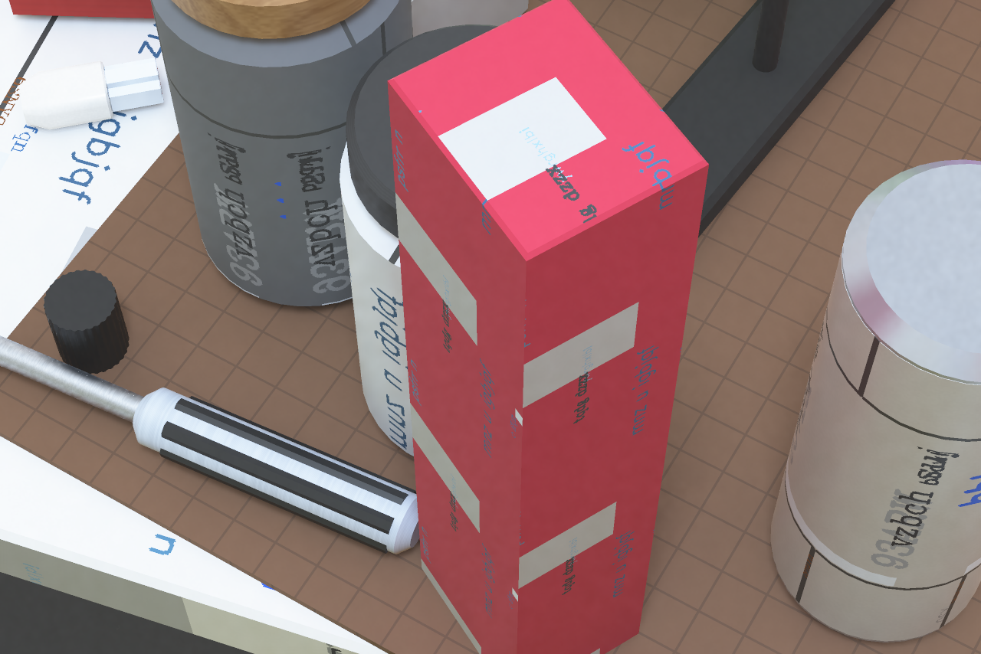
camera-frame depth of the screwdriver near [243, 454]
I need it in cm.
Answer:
51.6 cm
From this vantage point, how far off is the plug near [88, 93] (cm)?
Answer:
58.5 cm
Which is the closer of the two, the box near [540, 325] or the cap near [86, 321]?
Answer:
The box
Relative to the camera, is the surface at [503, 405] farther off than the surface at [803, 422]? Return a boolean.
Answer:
False
